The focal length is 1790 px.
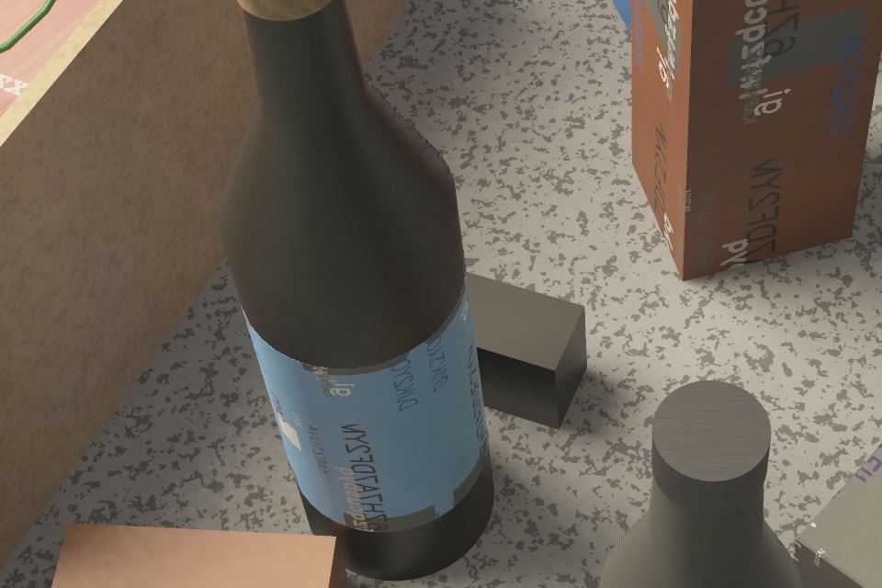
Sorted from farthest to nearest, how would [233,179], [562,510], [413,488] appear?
[562,510] > [413,488] > [233,179]

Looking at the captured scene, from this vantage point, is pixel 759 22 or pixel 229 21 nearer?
pixel 759 22

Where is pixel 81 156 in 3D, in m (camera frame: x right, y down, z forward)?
(-0.133, -0.051, 0.662)

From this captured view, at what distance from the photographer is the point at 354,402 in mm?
589

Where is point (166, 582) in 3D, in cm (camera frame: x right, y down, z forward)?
(-10.2, 10.8, 66.6)

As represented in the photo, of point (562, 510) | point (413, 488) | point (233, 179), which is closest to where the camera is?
point (233, 179)

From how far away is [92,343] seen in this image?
0.716 m

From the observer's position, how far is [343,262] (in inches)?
21.10

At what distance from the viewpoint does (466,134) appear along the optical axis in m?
0.824

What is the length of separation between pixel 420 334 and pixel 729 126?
0.183m

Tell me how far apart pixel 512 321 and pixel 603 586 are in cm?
19.5

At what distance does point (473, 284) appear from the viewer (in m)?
0.719

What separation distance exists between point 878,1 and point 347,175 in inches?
9.43

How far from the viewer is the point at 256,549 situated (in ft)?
2.202

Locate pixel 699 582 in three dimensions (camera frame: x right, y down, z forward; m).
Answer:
(0.071, 0.079, 0.488)

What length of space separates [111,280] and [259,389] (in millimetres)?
81

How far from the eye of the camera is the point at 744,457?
1.469 feet

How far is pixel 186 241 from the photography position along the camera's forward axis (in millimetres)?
757

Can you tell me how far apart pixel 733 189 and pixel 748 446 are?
11.27 inches

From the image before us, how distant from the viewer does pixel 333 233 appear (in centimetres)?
53.1

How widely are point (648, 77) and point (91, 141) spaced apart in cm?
22.6

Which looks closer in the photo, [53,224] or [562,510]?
[53,224]
